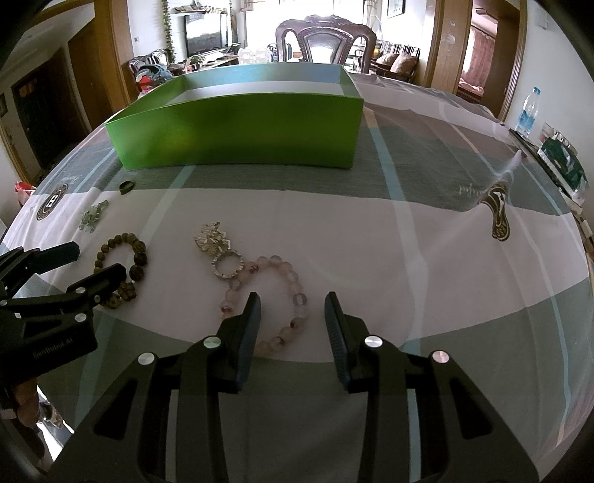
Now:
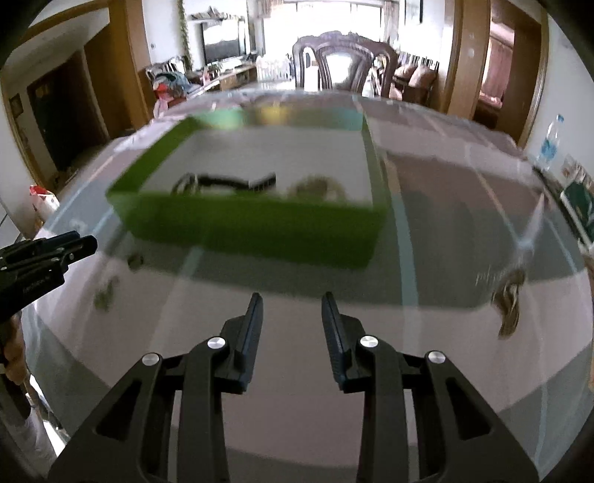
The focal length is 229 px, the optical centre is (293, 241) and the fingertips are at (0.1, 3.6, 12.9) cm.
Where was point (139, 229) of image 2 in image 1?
[132, 163]
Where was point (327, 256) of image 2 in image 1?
[313, 156]
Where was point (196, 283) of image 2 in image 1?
[186, 189]
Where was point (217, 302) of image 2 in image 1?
[207, 201]
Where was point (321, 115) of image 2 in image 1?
[304, 68]
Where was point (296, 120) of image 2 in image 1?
[281, 74]
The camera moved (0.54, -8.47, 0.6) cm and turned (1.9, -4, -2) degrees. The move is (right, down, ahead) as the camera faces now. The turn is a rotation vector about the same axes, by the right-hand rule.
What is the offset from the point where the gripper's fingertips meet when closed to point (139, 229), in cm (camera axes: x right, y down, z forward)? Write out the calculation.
Match in image 1: (132, 163)
Lens distortion: too large to triangulate
Estimated depth ≈ 21.7 cm
Right of the camera ≈ -17.6 cm
Down from the camera ≈ -1.4 cm
From the fingertips = (right, down, depth) - fingertips = (-17.6, -1.4, 21.7) - (0.1, 3.6, 12.9) = (-17.7, -5.0, 8.8) cm
Would closing now pinch that exact spot? no
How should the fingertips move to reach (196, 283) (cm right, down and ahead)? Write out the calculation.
Match in image 1: (186, 189)
Lens distortion: too large to triangulate
Estimated depth ≈ 19.8 cm
Right of the camera ≈ -9.1 cm
Down from the camera ≈ 3.9 cm
From the fingertips = (right, down, depth) - fingertips = (-9.1, 3.9, 19.8) - (0.1, 3.6, 12.9) = (-9.2, 0.3, 6.9) cm
Would closing now pinch that exact spot? no
